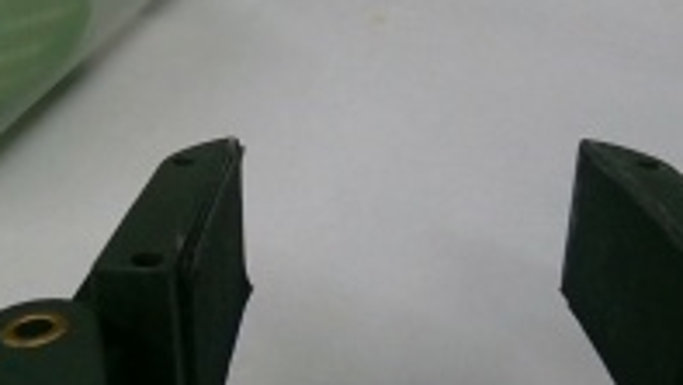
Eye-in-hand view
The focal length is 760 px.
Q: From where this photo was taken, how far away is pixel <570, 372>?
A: 0.134 meters
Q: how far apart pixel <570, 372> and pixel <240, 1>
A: 0.145 meters
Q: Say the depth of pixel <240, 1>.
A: 0.225 meters
